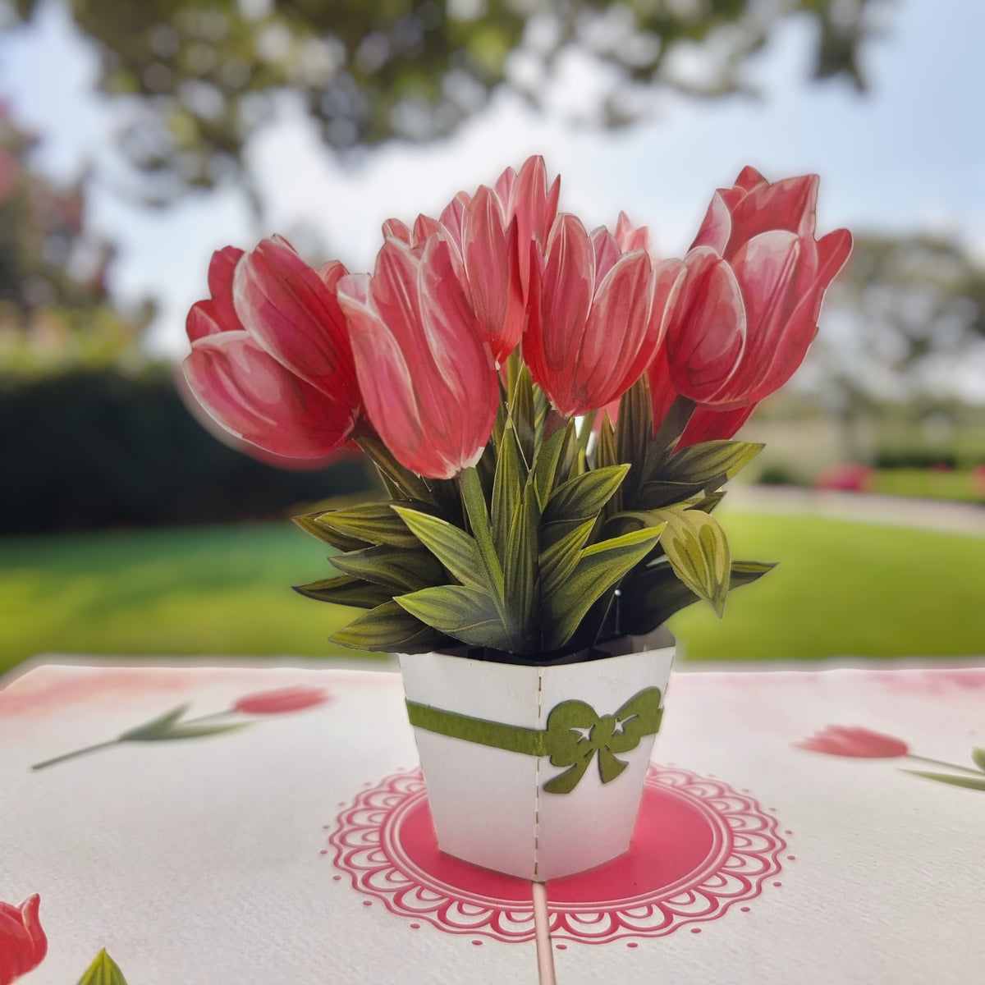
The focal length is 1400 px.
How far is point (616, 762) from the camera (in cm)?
30.6
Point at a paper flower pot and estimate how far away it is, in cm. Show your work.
Position in the image: (538, 754)
Endpoints: (428, 784), (660, 717)
Span in the image = √((660 - 428)² + (784 - 717)²) = 241 px
Actual span ≈ 5.2 cm
Distance from the camera = focal length × actual span / span in the image = 1400 × 5.2 / 241 = 30.2 cm
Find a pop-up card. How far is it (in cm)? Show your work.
Position in the image: (525, 473)
Endpoints: (506, 872), (535, 158)
Span in the image = √((535 - 506)² + (872 - 158)²) = 715 px
Actual span ≈ 15.0 cm
Distance from the camera = focal length × actual span / span in the image = 1400 × 15.0 / 715 = 29.4 cm
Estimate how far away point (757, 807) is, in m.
0.350
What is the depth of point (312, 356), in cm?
29.0
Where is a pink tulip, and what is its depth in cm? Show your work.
Position in the image: (422, 358)
Endpoints: (390, 237), (451, 476)
Span in the image = √((451 - 390)² + (476 - 237)²) = 247 px
Actual span ≈ 4.8 cm
Distance from the camera = focal length × actual span / span in the image = 1400 × 4.8 / 247 = 27.2 cm
